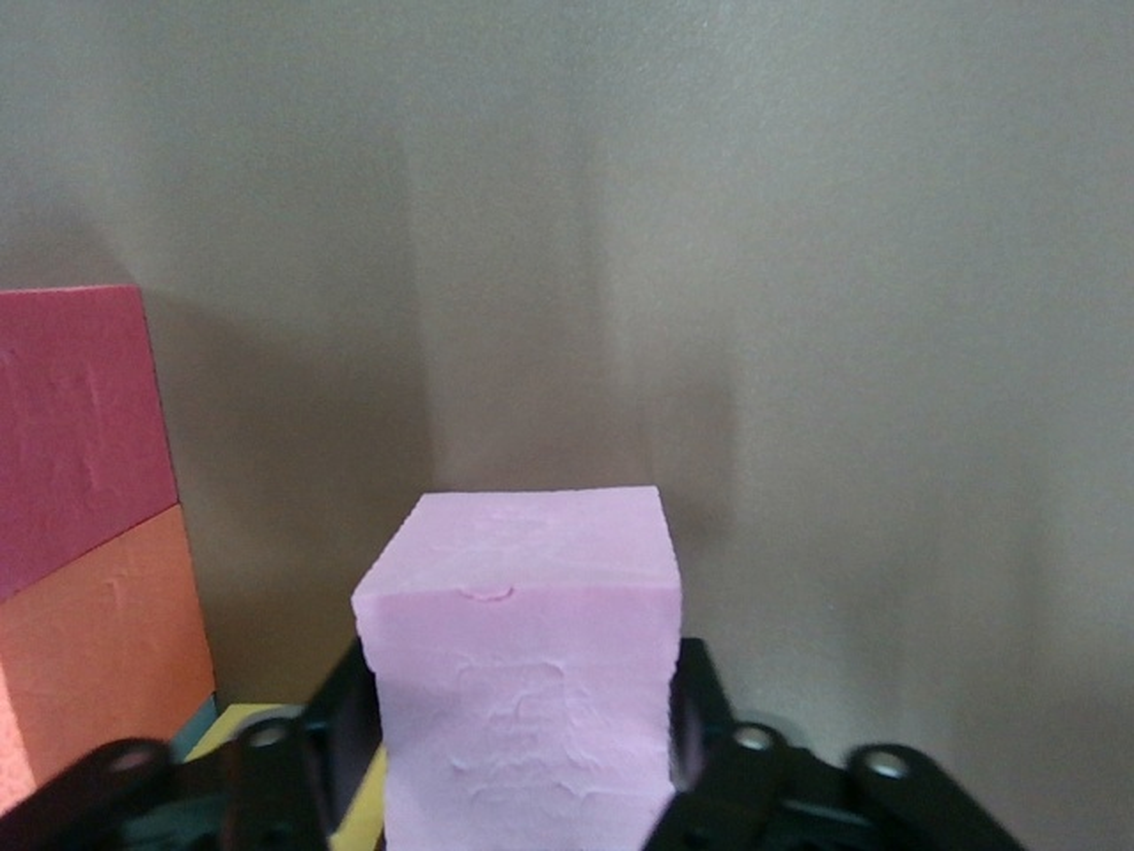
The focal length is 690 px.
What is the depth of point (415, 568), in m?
0.139
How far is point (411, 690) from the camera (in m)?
0.133
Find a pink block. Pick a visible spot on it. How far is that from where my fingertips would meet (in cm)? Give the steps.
Where the fingertips would meet: at (529, 692), depth ≈ 16.4 cm
Pink block: at (518, 616), depth ≈ 12.9 cm
Forward = object depth - fingertip depth = 12.9 - 16.4 = -3.5 cm
Right of the fingertips ≈ 0.0 cm
Down from the fingertips ≈ -2.8 cm
Total distance = √(forward² + right² + down²) = √((-3.5)² + 0.0² + (-2.8)²) = 4.5 cm
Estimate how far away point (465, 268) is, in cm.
17.1
